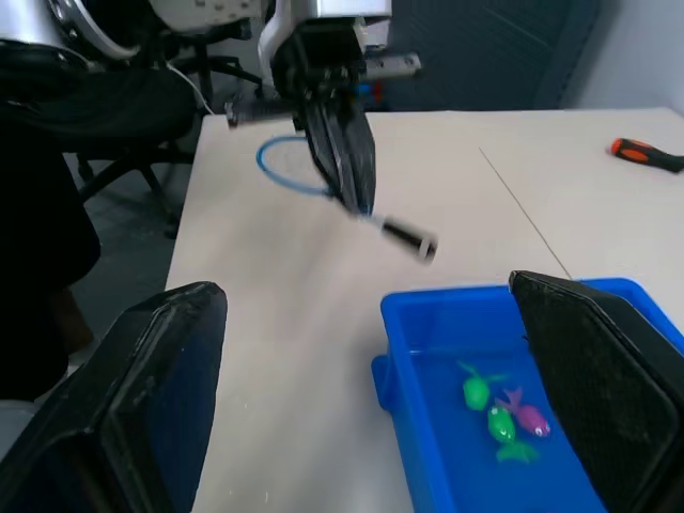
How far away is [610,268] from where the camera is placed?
1.396 ft

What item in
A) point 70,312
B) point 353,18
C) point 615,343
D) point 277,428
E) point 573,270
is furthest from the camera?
point 70,312

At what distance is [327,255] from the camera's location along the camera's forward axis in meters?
0.40

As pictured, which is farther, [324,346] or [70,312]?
[70,312]

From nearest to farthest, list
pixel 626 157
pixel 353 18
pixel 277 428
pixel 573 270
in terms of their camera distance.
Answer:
pixel 353 18 < pixel 277 428 < pixel 573 270 < pixel 626 157

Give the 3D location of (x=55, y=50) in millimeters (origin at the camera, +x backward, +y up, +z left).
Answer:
(-264, 130, 184)

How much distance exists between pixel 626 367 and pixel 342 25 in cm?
20.2

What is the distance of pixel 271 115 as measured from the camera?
0.26 meters

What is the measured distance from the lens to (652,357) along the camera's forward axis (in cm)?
6.1

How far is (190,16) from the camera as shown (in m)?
0.26

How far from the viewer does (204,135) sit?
571 millimetres

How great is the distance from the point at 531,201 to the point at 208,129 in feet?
1.43

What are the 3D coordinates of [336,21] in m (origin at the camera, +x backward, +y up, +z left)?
(-0.207, 0.115, 0.003)

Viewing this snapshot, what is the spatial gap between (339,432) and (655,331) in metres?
0.26

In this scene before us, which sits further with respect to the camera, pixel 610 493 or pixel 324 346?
pixel 324 346

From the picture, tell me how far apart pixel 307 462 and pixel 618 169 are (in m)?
0.56

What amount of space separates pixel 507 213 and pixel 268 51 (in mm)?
344

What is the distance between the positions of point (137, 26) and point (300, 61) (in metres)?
0.15

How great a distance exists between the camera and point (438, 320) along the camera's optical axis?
29.4cm

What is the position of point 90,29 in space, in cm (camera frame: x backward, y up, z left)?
(-26.4, 14.4, 16.2)

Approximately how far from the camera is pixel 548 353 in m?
0.08

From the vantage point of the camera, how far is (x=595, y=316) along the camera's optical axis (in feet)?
0.23

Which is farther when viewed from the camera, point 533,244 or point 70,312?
point 70,312
